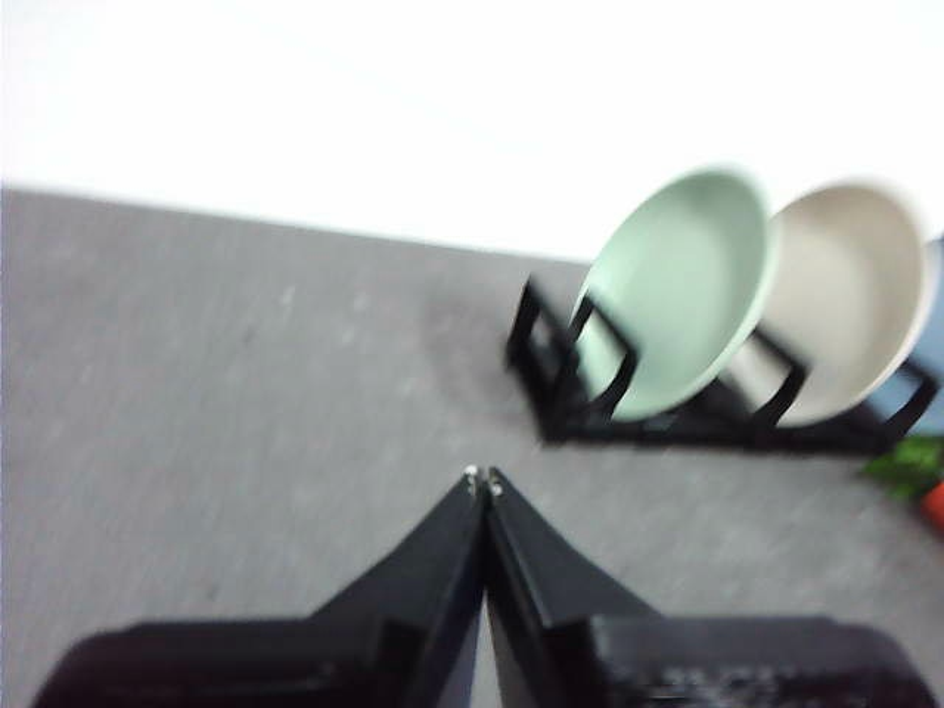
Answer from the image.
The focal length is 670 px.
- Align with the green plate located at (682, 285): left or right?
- Right for the green plate located at (682, 285).
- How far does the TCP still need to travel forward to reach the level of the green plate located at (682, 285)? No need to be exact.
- Roughly 40 centimeters ahead of the tips.
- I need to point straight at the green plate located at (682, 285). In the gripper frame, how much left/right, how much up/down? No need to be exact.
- The gripper should go 16 centimeters to the right and 6 centimeters down.
